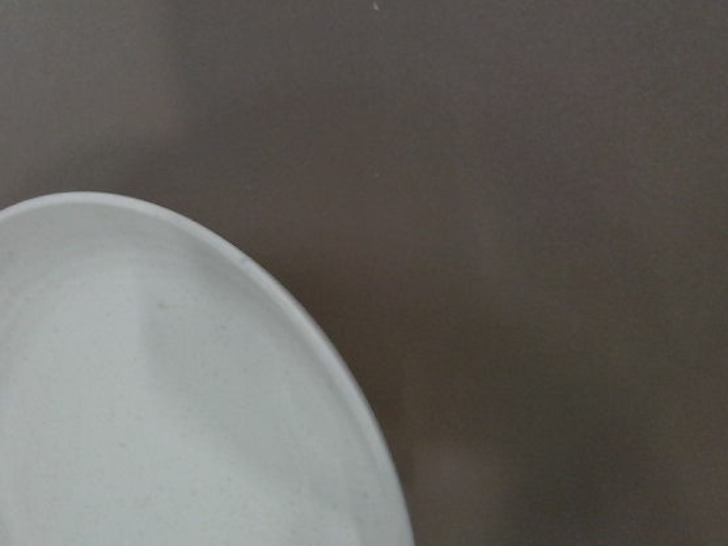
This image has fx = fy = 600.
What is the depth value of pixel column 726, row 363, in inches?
~7 inches
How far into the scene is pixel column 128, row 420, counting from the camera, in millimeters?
~201 millimeters
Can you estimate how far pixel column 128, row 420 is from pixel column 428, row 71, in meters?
~0.15 meters
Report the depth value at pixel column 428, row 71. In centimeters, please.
~18 centimeters
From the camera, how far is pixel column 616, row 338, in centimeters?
~17 centimeters
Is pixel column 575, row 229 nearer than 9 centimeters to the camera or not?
Nope
